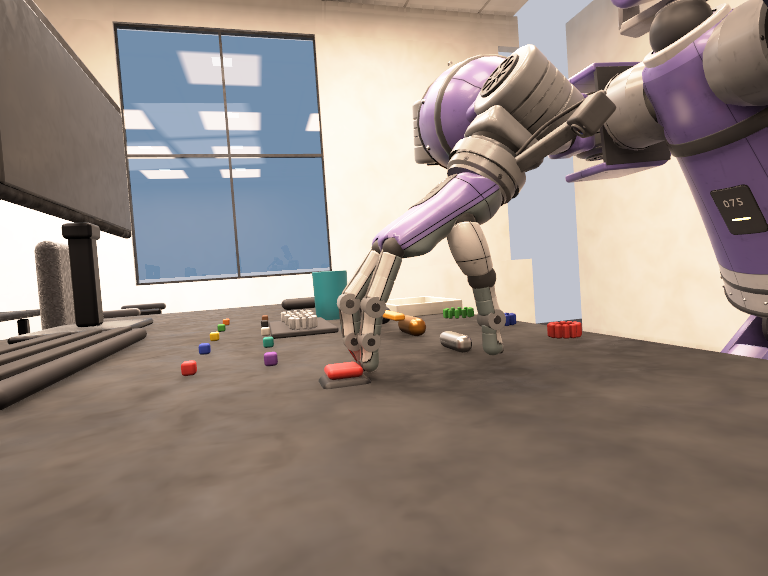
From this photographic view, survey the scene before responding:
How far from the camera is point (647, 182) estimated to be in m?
4.201

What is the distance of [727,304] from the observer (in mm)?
3567

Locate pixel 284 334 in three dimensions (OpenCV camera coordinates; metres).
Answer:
(-0.132, 0.062, 0.614)

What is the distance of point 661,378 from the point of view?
0.948 feet

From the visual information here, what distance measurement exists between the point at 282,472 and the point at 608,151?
73.9 cm

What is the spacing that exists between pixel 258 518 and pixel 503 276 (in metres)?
4.904

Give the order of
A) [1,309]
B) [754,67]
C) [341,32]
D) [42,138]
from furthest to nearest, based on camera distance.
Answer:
[341,32], [1,309], [42,138], [754,67]

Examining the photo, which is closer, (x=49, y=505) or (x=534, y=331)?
(x=49, y=505)

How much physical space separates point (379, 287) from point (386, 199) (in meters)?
4.289

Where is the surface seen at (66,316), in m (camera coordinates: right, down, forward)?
(-1.346, 0.121, 1.966)

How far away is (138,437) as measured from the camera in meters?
0.246

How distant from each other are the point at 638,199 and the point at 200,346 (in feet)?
15.328

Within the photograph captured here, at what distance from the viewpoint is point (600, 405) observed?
0.245 m

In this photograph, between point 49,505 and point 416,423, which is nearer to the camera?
point 49,505

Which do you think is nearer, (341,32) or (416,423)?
(416,423)

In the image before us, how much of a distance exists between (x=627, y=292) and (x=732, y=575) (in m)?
4.980

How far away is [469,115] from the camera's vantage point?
0.429 meters

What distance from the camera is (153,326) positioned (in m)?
0.952

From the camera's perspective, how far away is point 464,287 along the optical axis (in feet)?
15.631

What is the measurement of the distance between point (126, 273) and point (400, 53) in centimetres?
326.5

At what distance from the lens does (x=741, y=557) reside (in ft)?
0.384

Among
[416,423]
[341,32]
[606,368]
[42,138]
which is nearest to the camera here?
[416,423]

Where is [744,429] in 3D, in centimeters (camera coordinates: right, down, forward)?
(15.5, 6.1, 19.9)
